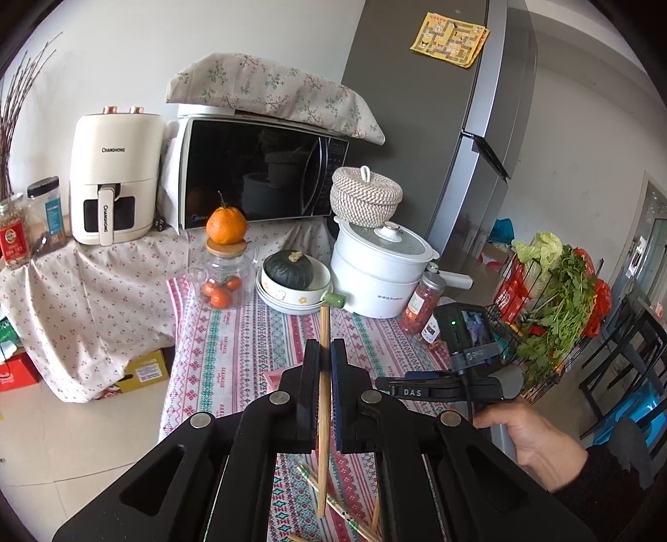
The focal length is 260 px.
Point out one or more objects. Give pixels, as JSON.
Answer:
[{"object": "pale wooden chopstick", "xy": [324, 400]}]

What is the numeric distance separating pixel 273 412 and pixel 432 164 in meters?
0.815

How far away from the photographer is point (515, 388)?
7.32 inches

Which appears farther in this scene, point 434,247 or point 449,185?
point 434,247

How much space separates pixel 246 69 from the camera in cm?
36.2

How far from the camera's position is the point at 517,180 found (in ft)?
6.887

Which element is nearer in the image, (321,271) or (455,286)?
(321,271)

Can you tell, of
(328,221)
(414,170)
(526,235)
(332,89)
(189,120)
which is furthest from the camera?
(526,235)

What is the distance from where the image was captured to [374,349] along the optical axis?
1.710ft

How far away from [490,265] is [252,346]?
2800 millimetres

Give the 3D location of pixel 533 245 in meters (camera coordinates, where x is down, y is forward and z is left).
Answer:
(-0.081, 0.438, -0.475)

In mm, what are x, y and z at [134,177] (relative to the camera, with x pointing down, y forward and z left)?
(-222, 399, 409)

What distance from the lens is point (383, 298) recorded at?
1.833 feet

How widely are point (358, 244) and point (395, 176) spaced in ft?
1.393

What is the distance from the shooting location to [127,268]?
46.7cm

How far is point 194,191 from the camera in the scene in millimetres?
468

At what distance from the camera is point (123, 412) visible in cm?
47.4

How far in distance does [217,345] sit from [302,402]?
0.403 meters
